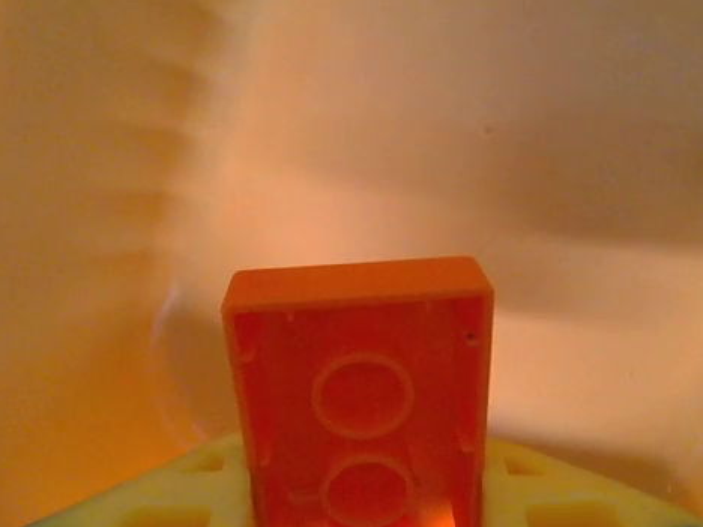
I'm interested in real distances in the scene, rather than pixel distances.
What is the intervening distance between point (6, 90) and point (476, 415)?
92 millimetres

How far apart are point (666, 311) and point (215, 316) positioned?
11.1cm

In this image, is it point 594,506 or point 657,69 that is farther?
point 657,69

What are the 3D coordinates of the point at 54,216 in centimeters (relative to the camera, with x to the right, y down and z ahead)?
(-6.0, -1.0, 12.0)

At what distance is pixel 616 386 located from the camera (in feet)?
0.448

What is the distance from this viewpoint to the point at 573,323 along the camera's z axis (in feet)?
0.450

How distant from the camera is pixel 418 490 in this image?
0.078m

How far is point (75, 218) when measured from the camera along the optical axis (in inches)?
4.92

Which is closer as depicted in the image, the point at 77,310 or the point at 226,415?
the point at 77,310

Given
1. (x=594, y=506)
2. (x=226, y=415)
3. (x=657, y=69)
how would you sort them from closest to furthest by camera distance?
1. (x=594, y=506)
2. (x=657, y=69)
3. (x=226, y=415)

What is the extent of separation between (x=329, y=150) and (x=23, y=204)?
0.069 metres

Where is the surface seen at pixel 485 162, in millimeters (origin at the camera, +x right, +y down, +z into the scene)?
(31, -23, 137)

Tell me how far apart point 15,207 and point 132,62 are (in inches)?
1.53

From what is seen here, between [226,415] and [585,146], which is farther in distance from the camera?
[226,415]

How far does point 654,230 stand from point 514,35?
0.054 metres

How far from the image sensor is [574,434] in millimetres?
141

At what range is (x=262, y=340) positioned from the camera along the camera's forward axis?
0.235 feet

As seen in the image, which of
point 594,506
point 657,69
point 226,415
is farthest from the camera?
point 226,415

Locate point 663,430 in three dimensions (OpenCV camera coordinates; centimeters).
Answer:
(7.1, 3.8, 13.5)

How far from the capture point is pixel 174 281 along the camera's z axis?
0.528ft

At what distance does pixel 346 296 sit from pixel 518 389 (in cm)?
8.9

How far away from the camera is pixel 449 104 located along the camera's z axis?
13.7 cm

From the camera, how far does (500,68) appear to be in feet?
0.435
